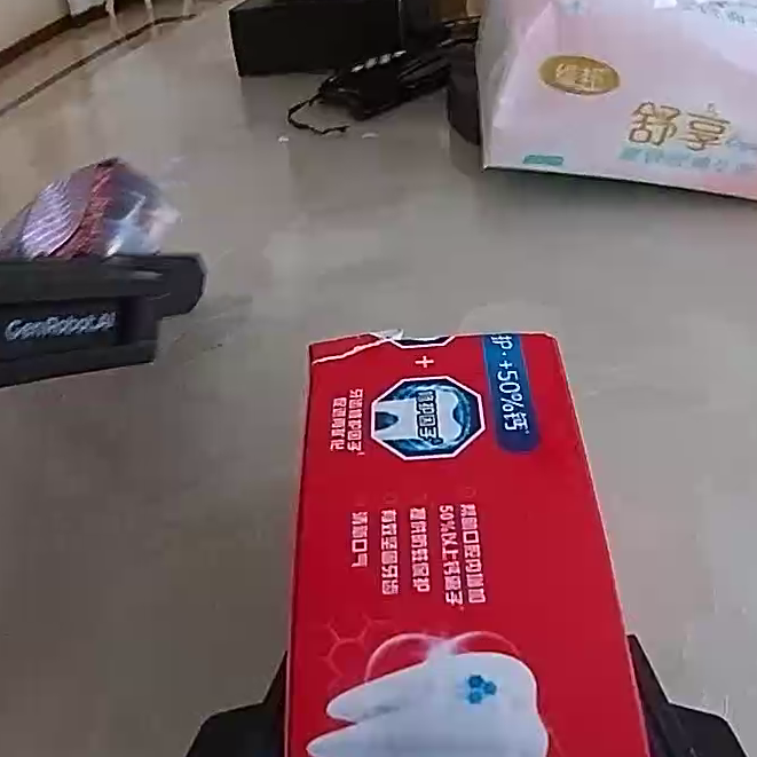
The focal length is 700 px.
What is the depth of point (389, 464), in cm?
11.0
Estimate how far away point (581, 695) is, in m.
0.087
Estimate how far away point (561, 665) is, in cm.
9.0
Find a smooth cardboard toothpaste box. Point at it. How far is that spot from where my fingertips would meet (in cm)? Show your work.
Where the fingertips would meet: pixel (472, 666), depth ~ 12.9 cm
Smooth cardboard toothpaste box: pixel (456, 618), depth ~ 9.4 cm
Forward = object depth - fingertip depth = 9.4 - 12.9 = -3.5 cm
Right of the fingertips ~ -0.3 cm
Down from the fingertips ~ -1.7 cm
Distance = sqrt(forward**2 + right**2 + down**2) = sqrt((-3.5)**2 + (-0.3)**2 + (-1.7)**2) = 3.9 cm
